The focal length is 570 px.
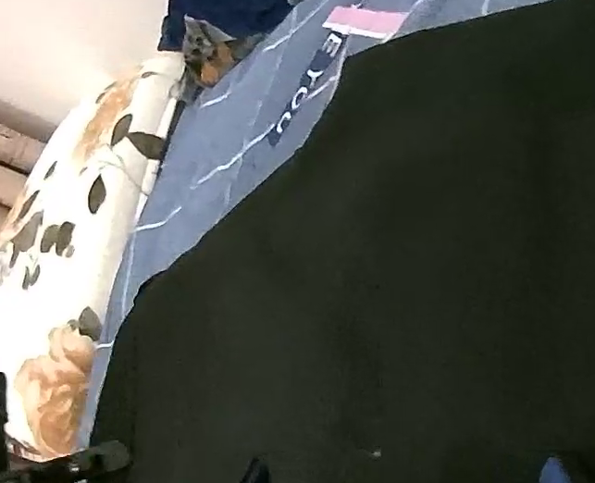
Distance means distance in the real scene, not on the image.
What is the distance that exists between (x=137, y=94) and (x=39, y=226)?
24.8 centimetres

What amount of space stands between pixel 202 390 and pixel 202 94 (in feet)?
1.71

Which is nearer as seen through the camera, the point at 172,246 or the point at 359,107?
the point at 359,107

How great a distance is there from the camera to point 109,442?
34.4cm

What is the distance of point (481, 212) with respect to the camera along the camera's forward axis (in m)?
0.15

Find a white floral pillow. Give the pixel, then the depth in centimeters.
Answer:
[69, 245], 74.4 centimeters

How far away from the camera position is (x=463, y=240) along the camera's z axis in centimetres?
15.0

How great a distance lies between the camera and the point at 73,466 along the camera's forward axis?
0.33 m

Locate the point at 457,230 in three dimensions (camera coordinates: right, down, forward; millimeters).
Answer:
(44, -3, 153)

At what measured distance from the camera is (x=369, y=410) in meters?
0.16

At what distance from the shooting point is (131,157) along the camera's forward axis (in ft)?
2.47

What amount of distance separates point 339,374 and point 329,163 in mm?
97

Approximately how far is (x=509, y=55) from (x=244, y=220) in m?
0.16

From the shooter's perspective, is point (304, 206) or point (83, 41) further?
point (83, 41)

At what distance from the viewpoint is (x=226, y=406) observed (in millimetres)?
231

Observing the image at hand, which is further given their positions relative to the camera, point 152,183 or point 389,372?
point 152,183

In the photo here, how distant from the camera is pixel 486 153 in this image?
15.4 cm

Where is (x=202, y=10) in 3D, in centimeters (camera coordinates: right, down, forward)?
(-10.8, -24.4, 56.7)
